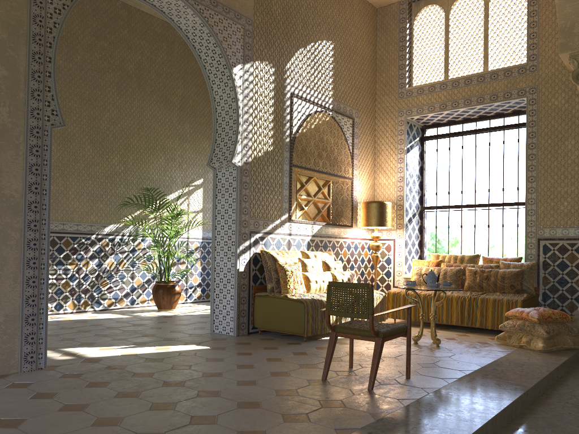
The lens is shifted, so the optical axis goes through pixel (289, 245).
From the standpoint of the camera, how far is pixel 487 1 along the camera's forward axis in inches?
456

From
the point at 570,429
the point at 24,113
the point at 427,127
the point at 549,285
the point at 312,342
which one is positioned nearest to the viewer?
the point at 570,429

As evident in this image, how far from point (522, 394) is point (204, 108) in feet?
40.4

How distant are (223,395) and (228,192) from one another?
15.5 feet

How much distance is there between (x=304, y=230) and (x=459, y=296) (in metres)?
3.47

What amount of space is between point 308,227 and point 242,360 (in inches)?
170

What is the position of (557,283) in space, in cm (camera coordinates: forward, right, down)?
(1032, 552, 79)

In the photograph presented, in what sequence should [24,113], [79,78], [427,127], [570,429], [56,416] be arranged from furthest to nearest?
1. [427,127]
2. [79,78]
3. [24,113]
4. [570,429]
5. [56,416]

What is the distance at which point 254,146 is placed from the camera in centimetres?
948

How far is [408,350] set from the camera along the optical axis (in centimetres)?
623

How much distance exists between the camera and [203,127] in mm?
15162

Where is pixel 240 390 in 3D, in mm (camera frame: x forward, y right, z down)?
(5556, -543, 1619)

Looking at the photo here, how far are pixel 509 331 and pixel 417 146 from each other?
235 inches

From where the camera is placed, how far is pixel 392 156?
41.8ft

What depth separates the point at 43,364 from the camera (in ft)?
20.9

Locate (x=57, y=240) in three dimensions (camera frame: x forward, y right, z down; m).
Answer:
(11.69, -5.40, -0.11)

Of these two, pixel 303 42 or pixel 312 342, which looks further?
pixel 303 42

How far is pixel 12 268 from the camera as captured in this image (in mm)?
6115

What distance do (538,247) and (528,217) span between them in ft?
2.19

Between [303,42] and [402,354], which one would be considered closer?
[402,354]

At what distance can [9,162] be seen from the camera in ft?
20.0

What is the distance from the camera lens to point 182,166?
14.5 meters

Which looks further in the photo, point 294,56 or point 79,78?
point 79,78
